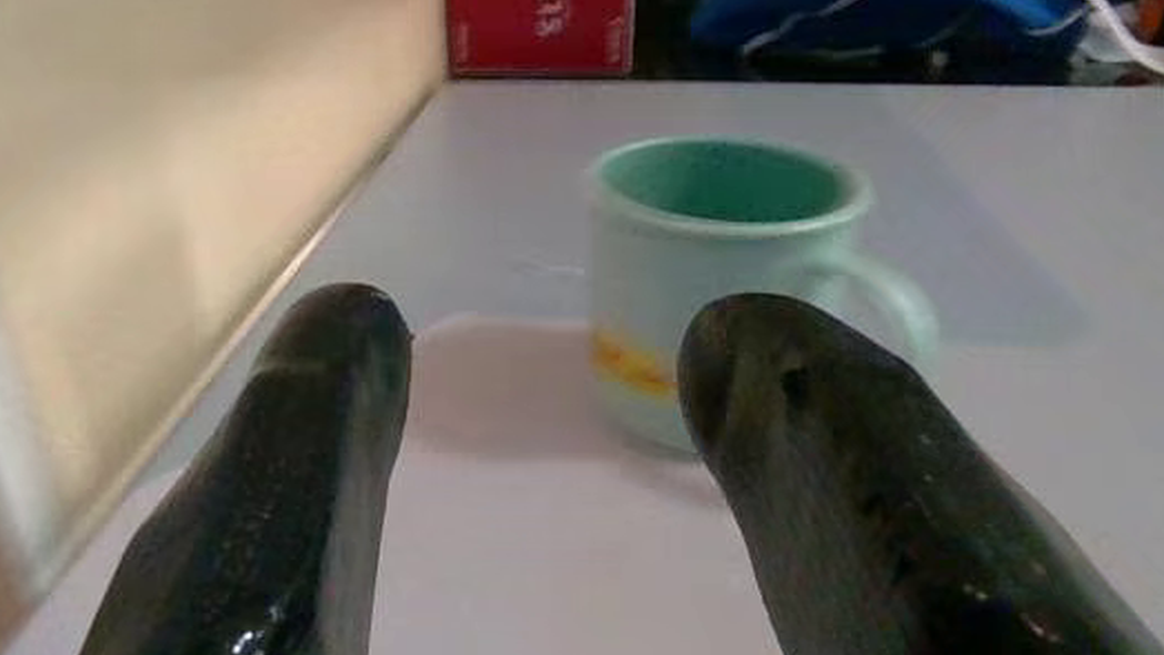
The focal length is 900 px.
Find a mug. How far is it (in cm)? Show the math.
Position in the image: (678, 252)
Opposite edges: (591, 322), (858, 225)
Apparent span = sqrt((858 - 591)^2 + (322 - 225)^2) = 284 px
Physical span ≈ 7.9 cm
Distance from the camera = focal length * physical span / apparent span = 900 * 7.9 / 284 = 25.0 cm
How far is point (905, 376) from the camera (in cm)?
7.6
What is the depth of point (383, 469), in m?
0.085
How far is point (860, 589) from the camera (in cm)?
6.5
